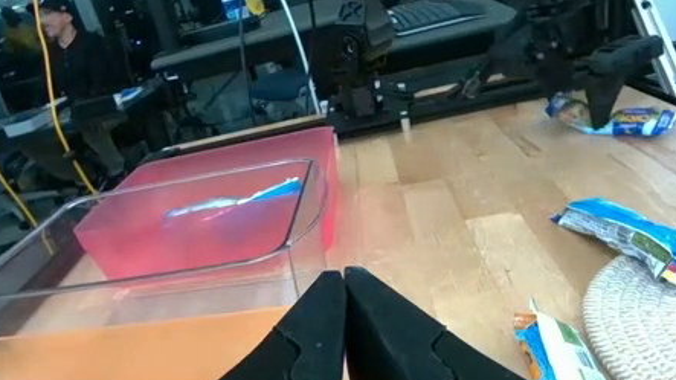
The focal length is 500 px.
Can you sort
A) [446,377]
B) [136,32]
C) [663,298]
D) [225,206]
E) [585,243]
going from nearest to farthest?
[446,377] → [663,298] → [585,243] → [225,206] → [136,32]

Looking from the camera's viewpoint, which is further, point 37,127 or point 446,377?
point 37,127

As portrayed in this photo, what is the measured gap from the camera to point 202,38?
1100 millimetres

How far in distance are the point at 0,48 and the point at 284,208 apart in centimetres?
326.8

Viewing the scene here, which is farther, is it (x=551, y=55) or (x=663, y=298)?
(x=551, y=55)

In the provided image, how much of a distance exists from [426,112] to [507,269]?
1.334 feet

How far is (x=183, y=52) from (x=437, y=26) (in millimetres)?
550

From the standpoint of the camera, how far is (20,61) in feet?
9.334

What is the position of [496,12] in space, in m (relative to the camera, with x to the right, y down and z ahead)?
(0.340, -0.382, 1.104)

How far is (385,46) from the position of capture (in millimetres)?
691

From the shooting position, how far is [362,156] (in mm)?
689

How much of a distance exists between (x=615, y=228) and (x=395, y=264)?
167mm

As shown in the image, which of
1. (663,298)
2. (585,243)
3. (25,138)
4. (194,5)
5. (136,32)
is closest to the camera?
(663,298)

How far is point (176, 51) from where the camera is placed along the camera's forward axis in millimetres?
1084

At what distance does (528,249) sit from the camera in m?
0.412

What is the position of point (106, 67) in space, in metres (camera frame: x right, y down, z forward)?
(-1.217, -0.641, 2.507)

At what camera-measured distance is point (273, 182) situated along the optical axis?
50.0 centimetres

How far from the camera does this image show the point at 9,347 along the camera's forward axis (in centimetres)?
29.1

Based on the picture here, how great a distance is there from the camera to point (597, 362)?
297mm

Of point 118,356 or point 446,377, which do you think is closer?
point 446,377

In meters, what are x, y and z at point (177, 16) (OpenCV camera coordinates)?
(-0.363, -0.393, 1.099)

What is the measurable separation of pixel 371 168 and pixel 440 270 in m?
0.251

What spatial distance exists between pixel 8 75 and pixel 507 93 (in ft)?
9.823
